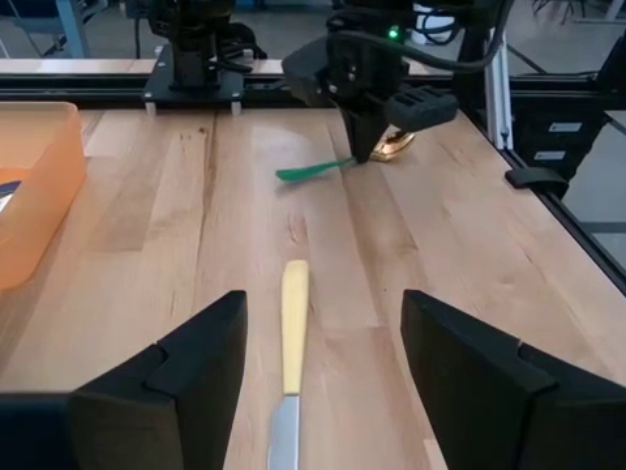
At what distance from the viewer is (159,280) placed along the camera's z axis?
1.025 feet

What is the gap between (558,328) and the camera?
1.005 ft

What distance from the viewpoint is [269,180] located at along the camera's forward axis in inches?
16.58

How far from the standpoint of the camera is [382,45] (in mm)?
343

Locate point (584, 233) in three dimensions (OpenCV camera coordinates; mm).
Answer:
(244, -2, 392)

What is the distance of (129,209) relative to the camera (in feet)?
1.220

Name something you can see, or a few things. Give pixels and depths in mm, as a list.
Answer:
- shiny bowl [395, 144]: 474 mm
- green-handled spoon [316, 170]: 435 mm
- knife [294, 325]: 287 mm

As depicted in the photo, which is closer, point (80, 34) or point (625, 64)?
point (625, 64)

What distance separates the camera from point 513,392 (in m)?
0.063

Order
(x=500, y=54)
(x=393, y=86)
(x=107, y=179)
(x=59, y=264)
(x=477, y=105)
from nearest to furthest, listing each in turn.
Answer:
1. (x=59, y=264)
2. (x=393, y=86)
3. (x=107, y=179)
4. (x=500, y=54)
5. (x=477, y=105)

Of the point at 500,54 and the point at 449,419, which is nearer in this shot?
the point at 449,419

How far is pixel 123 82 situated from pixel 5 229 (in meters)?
0.344

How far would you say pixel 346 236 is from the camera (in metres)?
0.365

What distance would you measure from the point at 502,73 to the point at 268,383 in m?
0.451

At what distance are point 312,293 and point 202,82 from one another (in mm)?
336

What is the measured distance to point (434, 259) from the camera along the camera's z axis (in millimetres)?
353

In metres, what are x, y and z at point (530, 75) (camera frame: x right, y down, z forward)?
(0.314, -0.231, 0.630)

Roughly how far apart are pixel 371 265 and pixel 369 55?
17.2 centimetres
